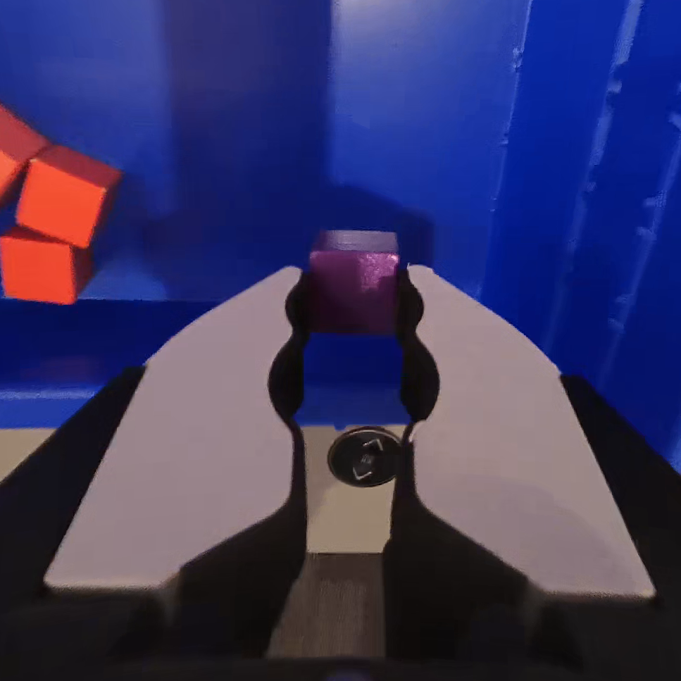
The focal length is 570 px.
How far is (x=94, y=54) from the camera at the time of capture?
162 mm

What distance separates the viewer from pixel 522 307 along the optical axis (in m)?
0.178

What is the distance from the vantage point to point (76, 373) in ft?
0.563

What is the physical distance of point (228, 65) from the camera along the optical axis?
0.165m

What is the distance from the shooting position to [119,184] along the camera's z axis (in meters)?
0.181

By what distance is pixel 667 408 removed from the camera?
4.69 inches
